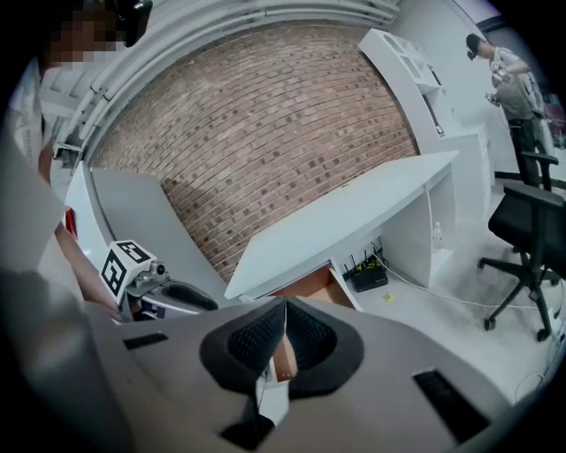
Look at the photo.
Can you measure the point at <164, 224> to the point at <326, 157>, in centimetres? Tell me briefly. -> From the point at <164, 224> to the point at <326, 157> it is 115.0 cm.
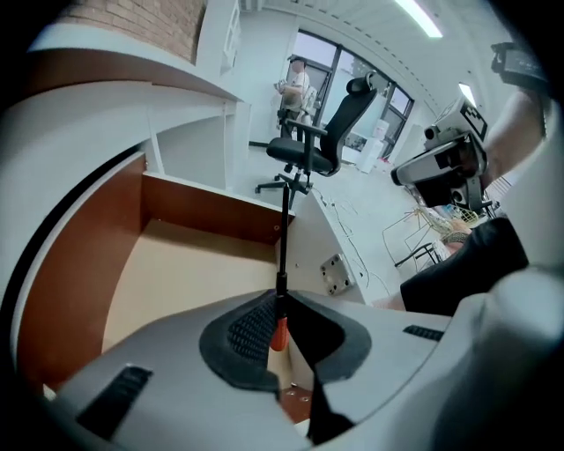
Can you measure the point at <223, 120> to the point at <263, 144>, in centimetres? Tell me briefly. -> From the point at <223, 120> to the point at <263, 144> it is 237.3 cm.
